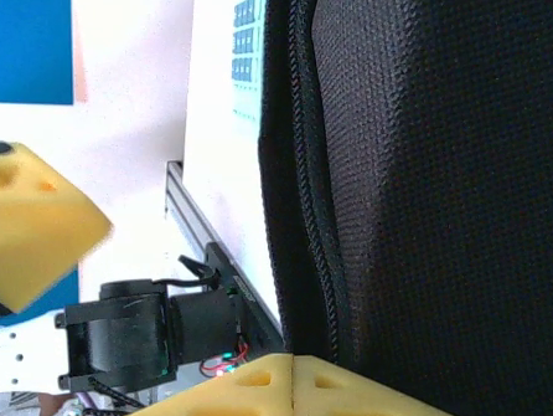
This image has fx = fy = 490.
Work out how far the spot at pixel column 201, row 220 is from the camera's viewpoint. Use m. 0.576
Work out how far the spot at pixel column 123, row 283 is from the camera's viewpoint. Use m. 0.403
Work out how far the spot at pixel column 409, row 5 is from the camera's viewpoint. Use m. 0.078
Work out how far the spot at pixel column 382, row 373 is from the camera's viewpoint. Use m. 0.095
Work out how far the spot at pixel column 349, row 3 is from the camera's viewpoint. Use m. 0.094
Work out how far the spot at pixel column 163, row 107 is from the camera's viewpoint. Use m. 0.671
